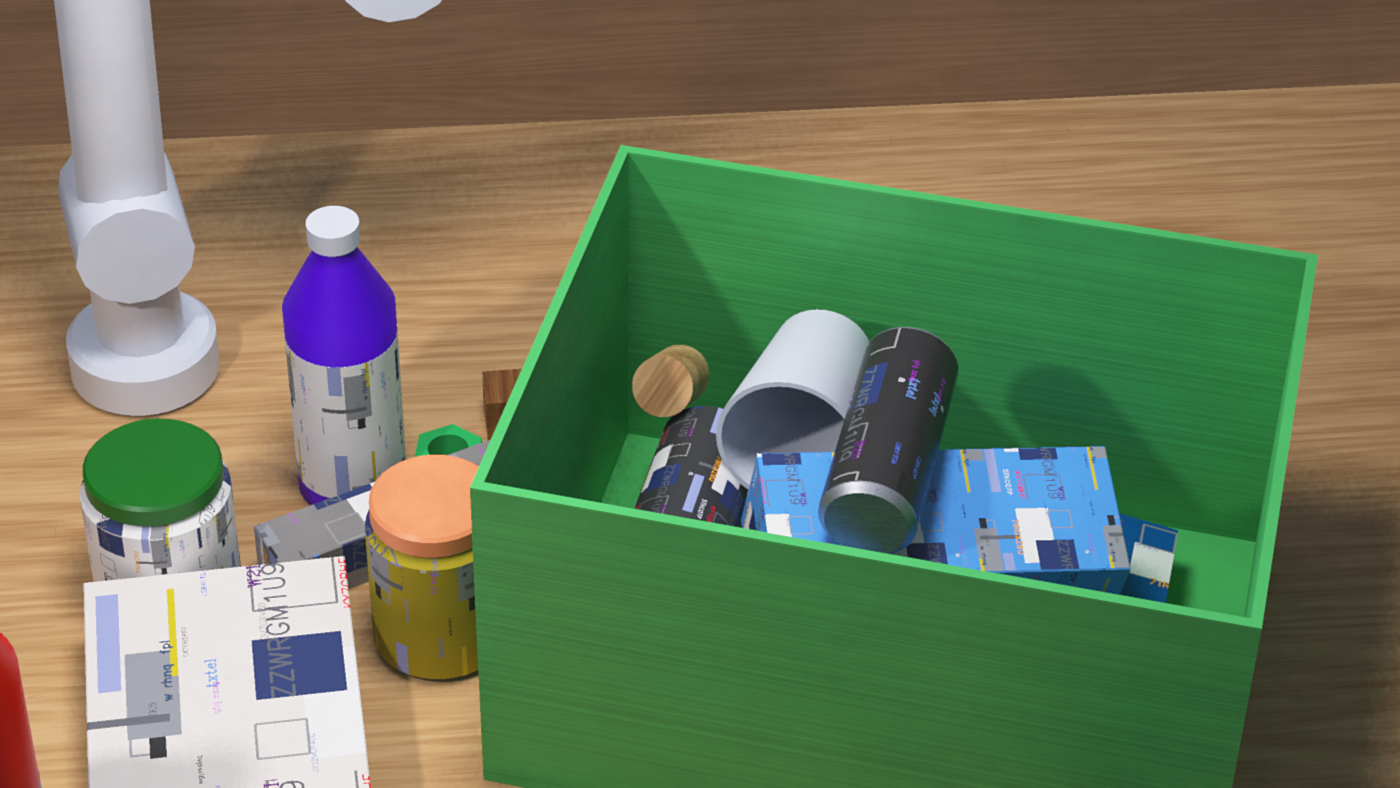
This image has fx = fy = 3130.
How wide do my fingers need to spread to hold the bottle seen at (342, 362), in metres?
0.06 m
What's the range from the camera to the bottle seen at (342, 362), in metres?
1.80 m
